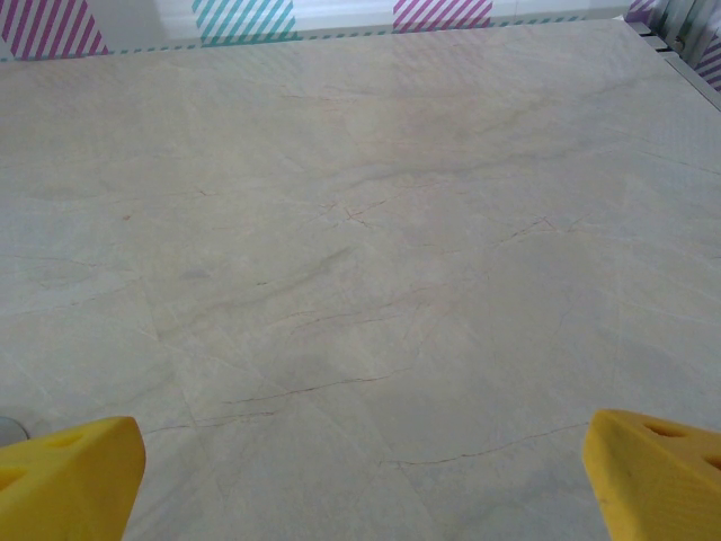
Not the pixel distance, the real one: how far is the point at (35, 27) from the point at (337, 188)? 349mm
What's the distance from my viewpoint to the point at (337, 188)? 250mm
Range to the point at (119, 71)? 357mm
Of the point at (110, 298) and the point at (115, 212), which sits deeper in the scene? the point at (115, 212)
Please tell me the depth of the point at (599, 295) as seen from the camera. 195mm
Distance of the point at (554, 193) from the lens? 240mm
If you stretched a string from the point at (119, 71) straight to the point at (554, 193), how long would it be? 344mm
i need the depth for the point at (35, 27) 388mm
